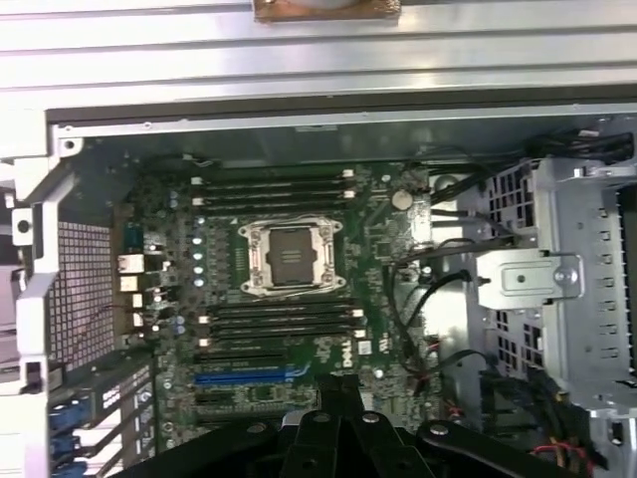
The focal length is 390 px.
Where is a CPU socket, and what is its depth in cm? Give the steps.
Location: (291, 253)
Edge pixels: (249, 258), (334, 254)
Size in the image = √((334 − 249)² + (258 − 254)²) = 85 px
Actual size ≈ 8.4 cm
Depth = focal length × actual size / size in the image = 390 × 8.4 / 85 = 38.5 cm
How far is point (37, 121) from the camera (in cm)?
24.4
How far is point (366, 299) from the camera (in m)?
0.393
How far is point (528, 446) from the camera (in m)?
0.320
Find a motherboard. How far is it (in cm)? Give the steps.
Location: (253, 268)
Edge pixels: (127, 308), (385, 295)
Size in the image = √((385 − 127)² + (308 − 295)²) = 258 px
Actual size ≈ 25.1 cm
Depth = focal length × actual size / size in the image = 390 × 25.1 / 258 = 37.9 cm
